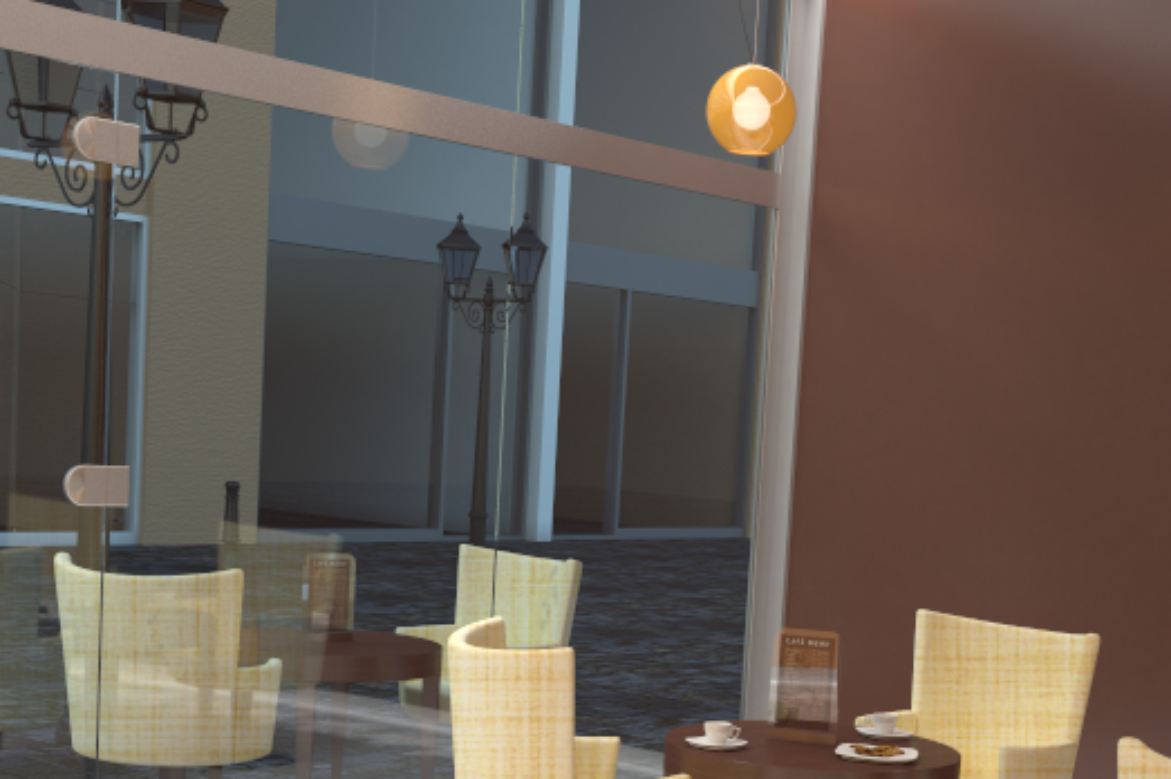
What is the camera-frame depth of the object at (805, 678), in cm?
587.3
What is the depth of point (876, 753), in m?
5.688
